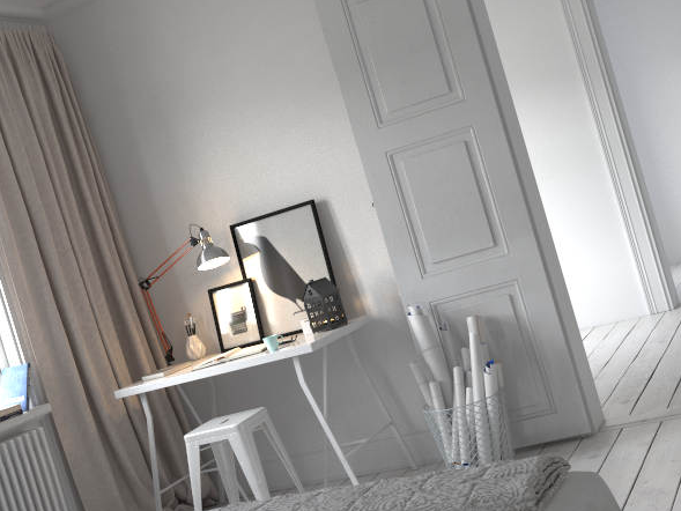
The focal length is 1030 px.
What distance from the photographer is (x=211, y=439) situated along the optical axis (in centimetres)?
447

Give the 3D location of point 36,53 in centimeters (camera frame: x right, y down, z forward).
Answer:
(-157, -104, 529)

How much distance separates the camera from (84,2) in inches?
213

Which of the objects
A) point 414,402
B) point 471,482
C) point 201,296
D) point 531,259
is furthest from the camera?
point 201,296

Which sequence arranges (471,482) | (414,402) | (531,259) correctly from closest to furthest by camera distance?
(471,482) → (531,259) → (414,402)

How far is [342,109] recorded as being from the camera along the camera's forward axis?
4.91 meters

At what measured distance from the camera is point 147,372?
524 cm

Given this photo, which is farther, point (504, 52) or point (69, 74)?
point (504, 52)

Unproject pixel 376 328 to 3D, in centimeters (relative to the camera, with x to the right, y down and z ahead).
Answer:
(17, 36, 500)

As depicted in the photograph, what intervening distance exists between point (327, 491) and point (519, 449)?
247cm

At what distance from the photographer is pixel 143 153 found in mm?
5406

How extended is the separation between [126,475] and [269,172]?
1637 mm

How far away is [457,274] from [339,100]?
1.02 meters

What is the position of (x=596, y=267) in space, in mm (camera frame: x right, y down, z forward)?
(1880, 90, 7542)

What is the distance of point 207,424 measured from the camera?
183 inches

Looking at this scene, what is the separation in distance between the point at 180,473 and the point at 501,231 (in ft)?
6.78

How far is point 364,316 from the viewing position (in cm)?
495

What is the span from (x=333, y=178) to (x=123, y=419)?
5.17 ft

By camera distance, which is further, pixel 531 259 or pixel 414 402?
pixel 414 402

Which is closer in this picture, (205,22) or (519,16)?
(205,22)

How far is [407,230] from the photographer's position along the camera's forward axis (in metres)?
4.71

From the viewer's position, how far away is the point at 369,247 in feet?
16.2

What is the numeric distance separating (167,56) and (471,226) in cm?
184
